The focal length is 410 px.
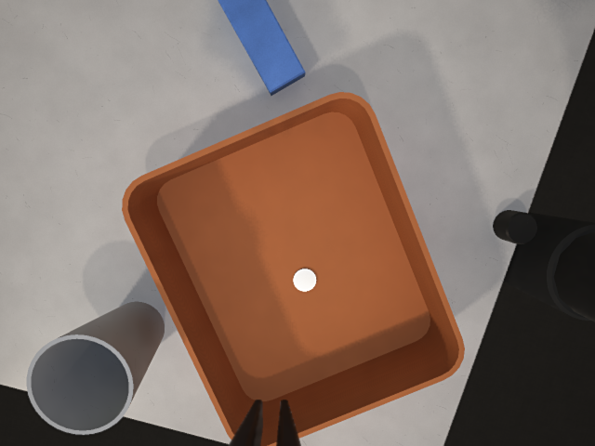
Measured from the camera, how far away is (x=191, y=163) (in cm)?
31.6

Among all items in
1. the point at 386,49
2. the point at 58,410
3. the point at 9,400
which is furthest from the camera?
the point at 9,400

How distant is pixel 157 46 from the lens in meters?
0.358

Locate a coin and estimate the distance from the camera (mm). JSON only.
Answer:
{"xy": [304, 280], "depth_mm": 380}

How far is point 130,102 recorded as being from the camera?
36.3cm

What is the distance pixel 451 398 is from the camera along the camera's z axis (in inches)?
15.81

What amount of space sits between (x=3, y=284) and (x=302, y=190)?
0.961 ft

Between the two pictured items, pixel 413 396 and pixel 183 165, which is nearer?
pixel 183 165

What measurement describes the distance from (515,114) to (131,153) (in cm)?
34.9

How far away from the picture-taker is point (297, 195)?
0.372 meters

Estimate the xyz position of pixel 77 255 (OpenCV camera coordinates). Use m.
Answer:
(-0.204, 0.030, 0.379)

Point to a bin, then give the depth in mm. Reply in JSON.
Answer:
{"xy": [277, 228], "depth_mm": 376}

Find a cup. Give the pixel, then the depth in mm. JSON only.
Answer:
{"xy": [91, 373], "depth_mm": 339}

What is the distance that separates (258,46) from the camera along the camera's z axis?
0.342 meters

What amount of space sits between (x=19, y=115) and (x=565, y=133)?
1.120m

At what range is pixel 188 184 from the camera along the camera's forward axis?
0.370 metres

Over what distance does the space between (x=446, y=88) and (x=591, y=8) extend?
14.3 cm

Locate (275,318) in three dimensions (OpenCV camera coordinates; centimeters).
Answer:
(-2.1, 9.0, 38.6)

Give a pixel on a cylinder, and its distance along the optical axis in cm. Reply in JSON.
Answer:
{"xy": [515, 227], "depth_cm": 35.6}

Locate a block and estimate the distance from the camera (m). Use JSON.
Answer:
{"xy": [264, 43], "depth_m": 0.342}

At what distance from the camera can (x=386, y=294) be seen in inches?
15.15

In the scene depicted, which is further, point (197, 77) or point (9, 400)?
point (9, 400)
